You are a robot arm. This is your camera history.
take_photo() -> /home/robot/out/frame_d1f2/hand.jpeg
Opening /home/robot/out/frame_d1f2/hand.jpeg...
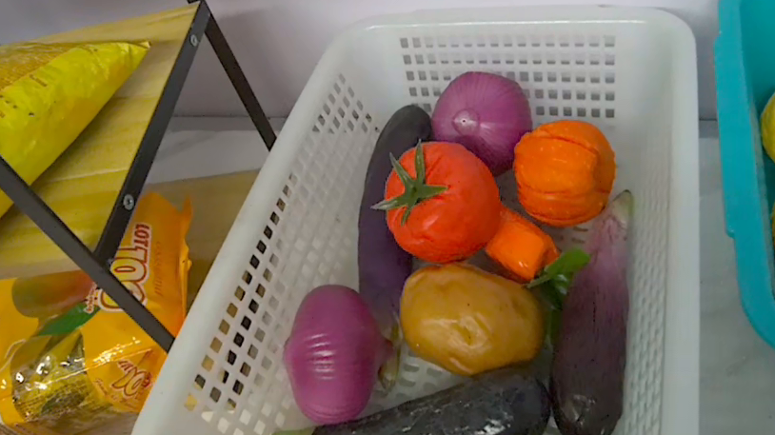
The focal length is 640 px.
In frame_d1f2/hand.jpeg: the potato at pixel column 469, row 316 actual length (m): 0.09
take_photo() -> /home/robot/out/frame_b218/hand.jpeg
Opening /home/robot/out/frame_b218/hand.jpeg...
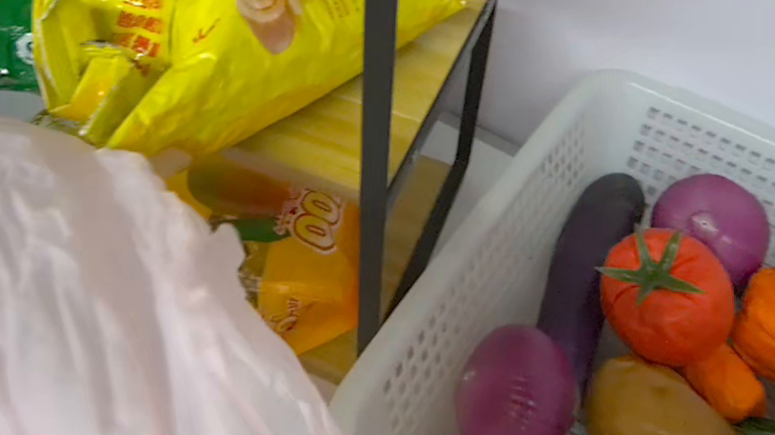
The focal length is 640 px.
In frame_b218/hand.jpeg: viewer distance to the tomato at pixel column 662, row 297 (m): 0.36
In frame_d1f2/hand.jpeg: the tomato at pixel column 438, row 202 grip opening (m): 0.07
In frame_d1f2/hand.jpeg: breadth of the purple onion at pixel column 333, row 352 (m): 0.05
